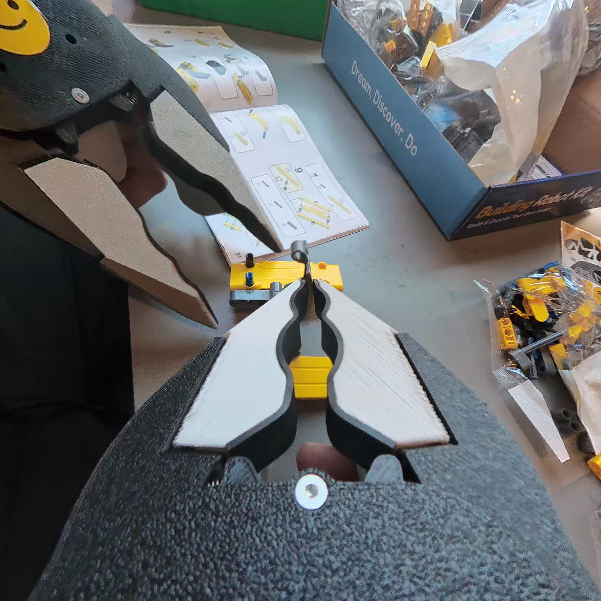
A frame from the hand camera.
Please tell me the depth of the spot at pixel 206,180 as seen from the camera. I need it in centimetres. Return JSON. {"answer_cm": 16.6}
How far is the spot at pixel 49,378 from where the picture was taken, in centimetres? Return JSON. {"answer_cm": 26.2}
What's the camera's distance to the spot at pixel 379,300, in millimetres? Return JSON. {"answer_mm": 212}
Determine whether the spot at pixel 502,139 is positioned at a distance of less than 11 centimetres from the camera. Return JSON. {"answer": false}
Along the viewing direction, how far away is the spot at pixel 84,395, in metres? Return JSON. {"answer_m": 0.283}
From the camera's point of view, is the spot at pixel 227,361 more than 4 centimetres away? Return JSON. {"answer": true}
